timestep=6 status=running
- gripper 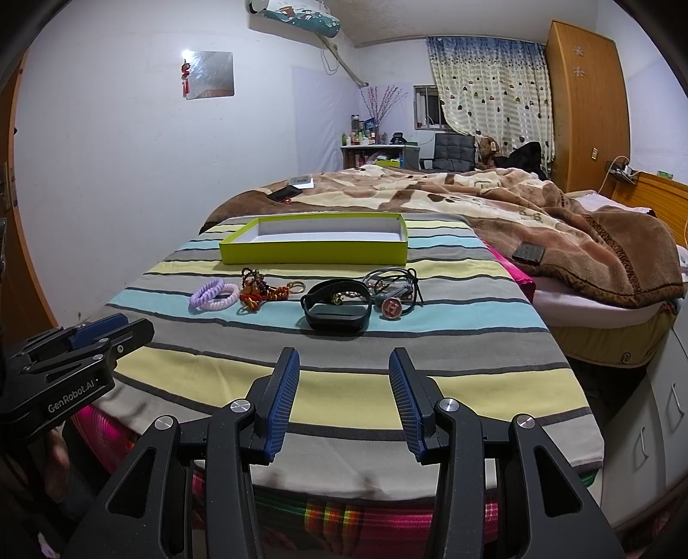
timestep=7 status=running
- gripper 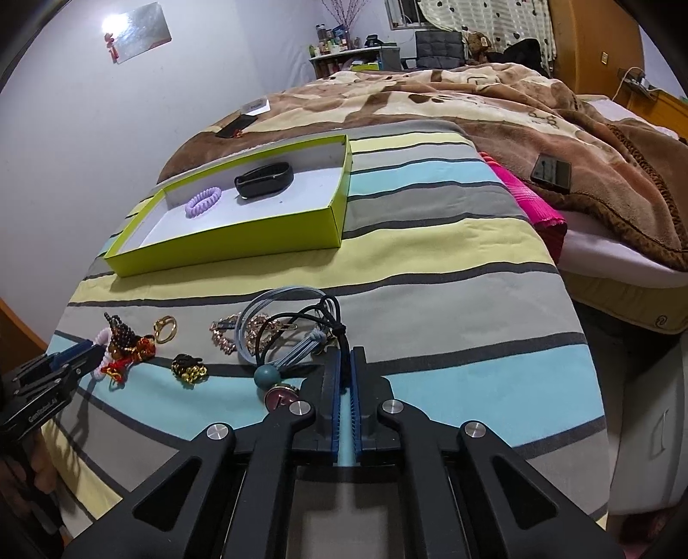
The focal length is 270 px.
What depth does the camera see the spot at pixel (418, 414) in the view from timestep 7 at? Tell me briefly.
About 74 mm.
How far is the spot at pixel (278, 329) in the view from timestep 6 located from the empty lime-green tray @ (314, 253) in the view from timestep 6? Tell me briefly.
approx 141 mm
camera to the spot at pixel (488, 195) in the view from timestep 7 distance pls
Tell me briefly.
Close to 185 mm.
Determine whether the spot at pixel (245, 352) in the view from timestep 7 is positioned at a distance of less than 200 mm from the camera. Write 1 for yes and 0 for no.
1
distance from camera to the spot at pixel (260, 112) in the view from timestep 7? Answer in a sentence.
I'd estimate 801 mm.
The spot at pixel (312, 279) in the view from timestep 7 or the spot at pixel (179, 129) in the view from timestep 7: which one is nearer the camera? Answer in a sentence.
That would be the spot at pixel (312, 279) in the view from timestep 7.
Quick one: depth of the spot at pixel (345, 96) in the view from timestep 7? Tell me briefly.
Roughly 777 mm from the viewpoint.
